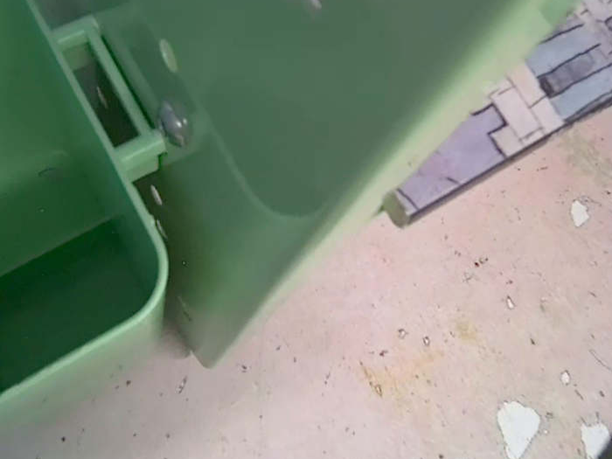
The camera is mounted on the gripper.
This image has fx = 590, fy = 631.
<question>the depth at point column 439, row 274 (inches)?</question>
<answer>Looks like 10 in.</answer>
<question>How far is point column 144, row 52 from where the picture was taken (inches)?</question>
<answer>4 in or so.</answer>
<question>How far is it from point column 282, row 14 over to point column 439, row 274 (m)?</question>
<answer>About 0.20 m.</answer>
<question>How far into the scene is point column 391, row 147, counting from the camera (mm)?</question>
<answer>56 mm or so.</answer>
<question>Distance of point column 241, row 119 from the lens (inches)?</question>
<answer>Estimated at 3 in.</answer>
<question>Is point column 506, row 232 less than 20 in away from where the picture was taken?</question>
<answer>Yes.</answer>
